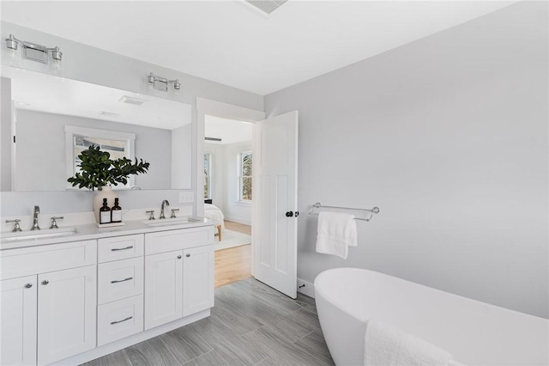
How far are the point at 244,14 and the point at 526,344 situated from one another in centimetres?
260

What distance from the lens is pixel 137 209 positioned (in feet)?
8.19

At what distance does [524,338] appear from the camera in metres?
1.44

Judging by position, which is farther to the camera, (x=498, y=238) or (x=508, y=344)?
(x=498, y=238)

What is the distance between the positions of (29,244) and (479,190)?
297 cm

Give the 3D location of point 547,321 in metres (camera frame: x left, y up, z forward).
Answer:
(-1.48, -0.75, 1.41)

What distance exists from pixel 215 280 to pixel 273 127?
209 cm

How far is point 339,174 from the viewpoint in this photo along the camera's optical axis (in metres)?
2.68

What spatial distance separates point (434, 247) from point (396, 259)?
33cm

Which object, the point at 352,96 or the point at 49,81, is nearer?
the point at 49,81

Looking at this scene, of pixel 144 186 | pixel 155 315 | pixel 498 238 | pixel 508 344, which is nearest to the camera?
pixel 508 344

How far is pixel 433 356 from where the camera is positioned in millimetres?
1134

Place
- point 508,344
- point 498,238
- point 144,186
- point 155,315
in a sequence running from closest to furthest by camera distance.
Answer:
point 508,344 < point 498,238 < point 155,315 < point 144,186

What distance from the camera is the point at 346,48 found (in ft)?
7.45

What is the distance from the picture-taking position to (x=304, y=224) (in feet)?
9.96

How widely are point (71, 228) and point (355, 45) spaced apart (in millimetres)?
2764

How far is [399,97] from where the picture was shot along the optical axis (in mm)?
2232

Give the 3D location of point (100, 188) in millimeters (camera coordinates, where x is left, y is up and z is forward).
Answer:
(1459, -47, 2195)

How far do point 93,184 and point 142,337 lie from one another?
4.29 ft

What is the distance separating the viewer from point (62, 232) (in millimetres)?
1989

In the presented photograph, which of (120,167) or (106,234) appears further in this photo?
(120,167)

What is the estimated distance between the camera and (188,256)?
2.32 meters

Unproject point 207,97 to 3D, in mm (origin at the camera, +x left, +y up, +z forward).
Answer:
(756, 958, 2934)
